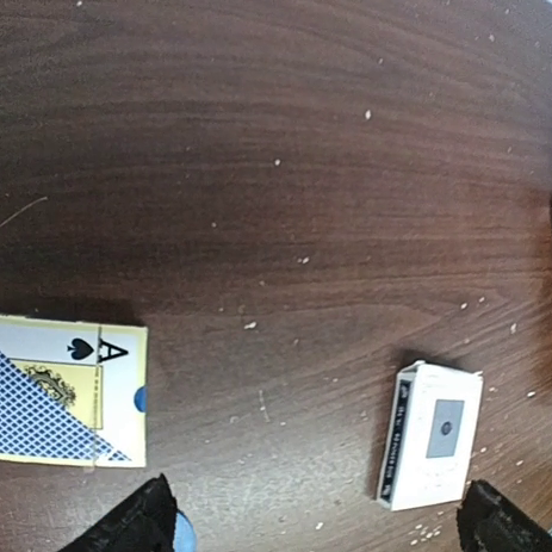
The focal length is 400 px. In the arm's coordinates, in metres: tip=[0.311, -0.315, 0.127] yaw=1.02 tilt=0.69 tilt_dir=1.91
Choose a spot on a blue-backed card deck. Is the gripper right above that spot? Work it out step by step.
Blue-backed card deck: pixel (49, 390)
Spot straight below the gripper: (212, 419)
Gap right in the image ≈ -0.080 m
Gap up in the image ≈ 0.017 m
Image right, in the arm's axes = (cos(yaw), sin(yaw)) = (cos(1.02), sin(1.02)) = (0.523, 0.852)
Image up, in the arm's axes = (-sin(yaw), cos(yaw)) = (-0.852, 0.523)
Move = gap right × image right + gap up × image up = -0.080 × (0.523, 0.852) + 0.017 × (-0.852, 0.523) = (-0.056, -0.059) m
Target = tip + move = (0.311, -0.315) + (-0.056, -0.059) = (0.255, -0.374) m
Length of the move = √((-0.056)² + (-0.059)²) = 0.081 m
Lined up (within 0.02 m)? 0.081 ≥ 0.02, so no
